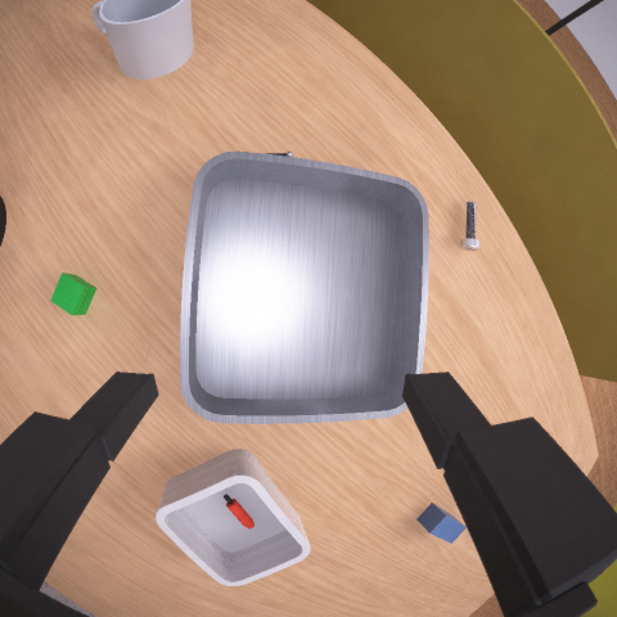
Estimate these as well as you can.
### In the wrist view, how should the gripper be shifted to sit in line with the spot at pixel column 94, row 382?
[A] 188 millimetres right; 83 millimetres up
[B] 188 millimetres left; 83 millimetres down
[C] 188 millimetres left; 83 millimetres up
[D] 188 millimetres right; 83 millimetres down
B

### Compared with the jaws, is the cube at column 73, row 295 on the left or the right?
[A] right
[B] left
B

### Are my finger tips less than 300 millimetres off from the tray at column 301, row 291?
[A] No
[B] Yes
B

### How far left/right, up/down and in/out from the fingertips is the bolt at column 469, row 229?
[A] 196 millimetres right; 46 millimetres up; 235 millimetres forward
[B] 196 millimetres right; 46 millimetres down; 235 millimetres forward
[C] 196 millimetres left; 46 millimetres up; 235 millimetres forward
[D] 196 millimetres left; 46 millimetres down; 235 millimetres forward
A

